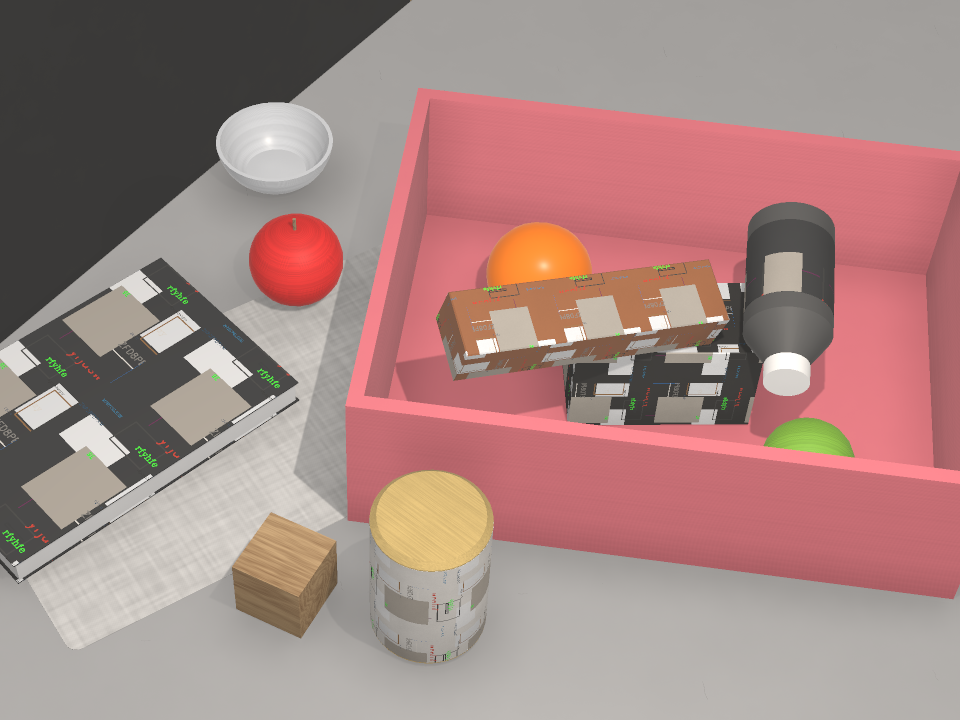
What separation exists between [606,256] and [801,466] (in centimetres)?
32.0

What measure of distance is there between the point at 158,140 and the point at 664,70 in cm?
57.9

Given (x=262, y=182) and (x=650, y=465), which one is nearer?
(x=650, y=465)

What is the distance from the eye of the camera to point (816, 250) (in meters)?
1.211

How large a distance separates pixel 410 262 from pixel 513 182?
0.350 feet

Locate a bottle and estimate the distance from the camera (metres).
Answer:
(789, 292), 1.187 metres

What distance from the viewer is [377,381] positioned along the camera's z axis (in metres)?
1.204

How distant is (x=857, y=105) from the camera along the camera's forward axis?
4.974 ft

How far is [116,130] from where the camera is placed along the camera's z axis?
1.791 m

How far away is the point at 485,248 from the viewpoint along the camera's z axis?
4.550ft

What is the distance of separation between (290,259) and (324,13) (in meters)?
0.781

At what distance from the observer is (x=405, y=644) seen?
44.73 inches

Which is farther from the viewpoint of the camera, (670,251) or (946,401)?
(670,251)

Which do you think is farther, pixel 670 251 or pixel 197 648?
pixel 670 251

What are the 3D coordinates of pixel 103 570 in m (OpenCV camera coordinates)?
(-0.243, 0.136, 1.188)

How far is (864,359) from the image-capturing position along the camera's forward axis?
4.363 feet

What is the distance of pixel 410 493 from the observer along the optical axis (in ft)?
3.615

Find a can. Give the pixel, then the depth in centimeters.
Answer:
[429,565], 107.1 centimeters

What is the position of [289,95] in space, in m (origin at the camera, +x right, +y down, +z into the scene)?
(-0.210, -0.292, 2.035)
